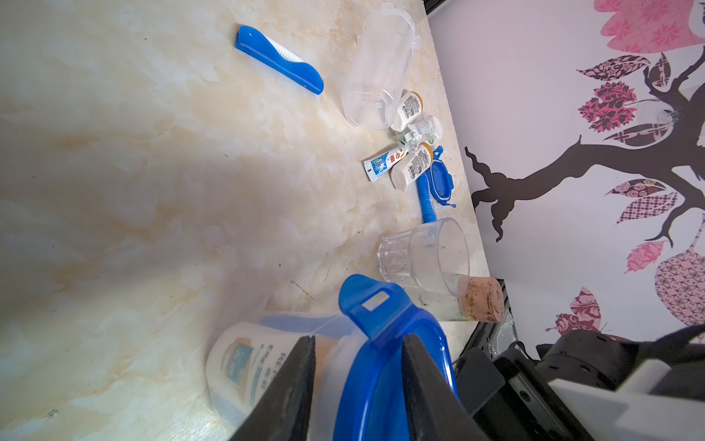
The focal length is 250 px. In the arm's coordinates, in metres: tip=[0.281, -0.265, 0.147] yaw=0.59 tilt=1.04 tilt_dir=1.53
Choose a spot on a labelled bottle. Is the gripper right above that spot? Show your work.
Labelled bottle: at (244, 363)
Where the gripper would land: (356, 350)
Error right in the picture ≈ -0.008 m
Error up in the picture ≈ -0.017 m
Picture right, in the arm's axes = (cos(yaw), sin(yaw)) = (cos(0.59), sin(0.59)) = (0.831, 0.556)
Picture up, in the arm's axes = (-sin(yaw), cos(yaw)) = (-0.556, 0.831)
Move = error right × picture right + error up × picture up = -0.008 × (0.831, 0.556) + (-0.017) × (-0.556, 0.831) = (0.003, -0.019) m
Target = tip + move = (0.281, -0.265) + (0.003, -0.019) = (0.284, -0.284) m
Length of the move = √(0.003² + (-0.019)²) = 0.019 m
Lined up (within 0.02 m)? 0.019 < 0.02, so yes
